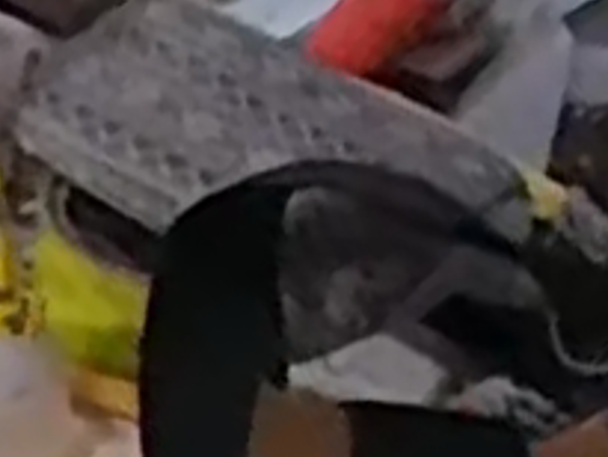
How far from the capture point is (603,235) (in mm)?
645

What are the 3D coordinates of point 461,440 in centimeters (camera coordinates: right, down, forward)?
(4.6, 6.3, 60.0)

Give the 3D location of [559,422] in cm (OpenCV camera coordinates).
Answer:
(8.1, 6.2, 64.9)

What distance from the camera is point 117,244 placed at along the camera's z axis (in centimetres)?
65.4

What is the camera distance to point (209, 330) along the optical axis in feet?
1.840

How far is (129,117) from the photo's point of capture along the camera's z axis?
2.149 feet

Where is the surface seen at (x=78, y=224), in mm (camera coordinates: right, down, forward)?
(-75, -1, 659)

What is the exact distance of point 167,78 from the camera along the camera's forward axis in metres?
0.666

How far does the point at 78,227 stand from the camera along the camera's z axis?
659 mm

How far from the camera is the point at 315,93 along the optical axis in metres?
0.668

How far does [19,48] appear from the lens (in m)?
0.744

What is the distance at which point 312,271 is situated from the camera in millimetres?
615
